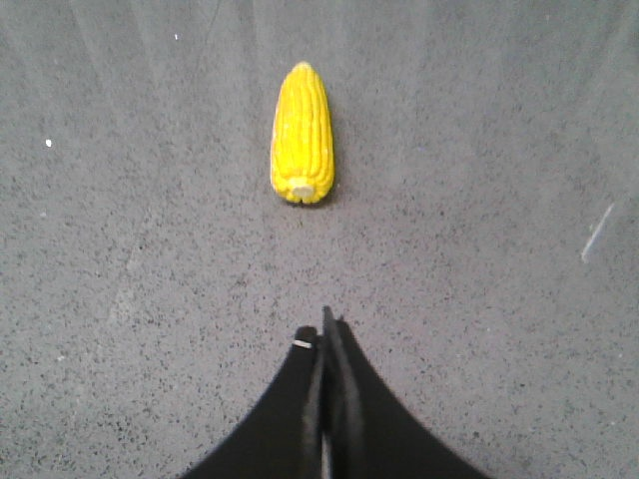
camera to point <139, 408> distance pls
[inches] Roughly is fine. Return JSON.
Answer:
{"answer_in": 11}
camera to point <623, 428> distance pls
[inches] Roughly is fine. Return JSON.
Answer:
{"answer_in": 11}
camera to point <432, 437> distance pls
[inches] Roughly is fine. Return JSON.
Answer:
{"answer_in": 3}
